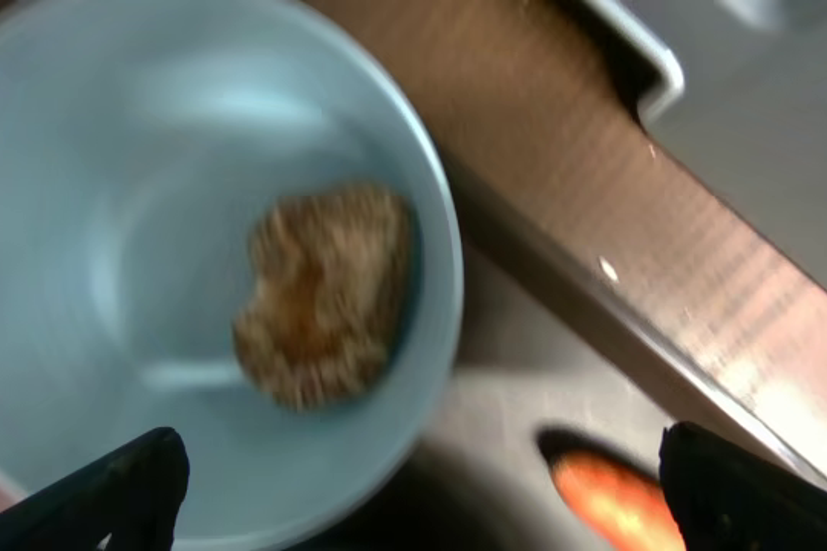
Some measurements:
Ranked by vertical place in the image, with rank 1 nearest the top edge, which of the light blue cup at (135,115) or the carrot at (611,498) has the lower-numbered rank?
The light blue cup
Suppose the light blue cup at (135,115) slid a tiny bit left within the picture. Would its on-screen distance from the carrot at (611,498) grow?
Yes
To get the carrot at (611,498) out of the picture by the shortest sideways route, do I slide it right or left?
Right
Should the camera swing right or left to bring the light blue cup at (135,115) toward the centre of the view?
Left
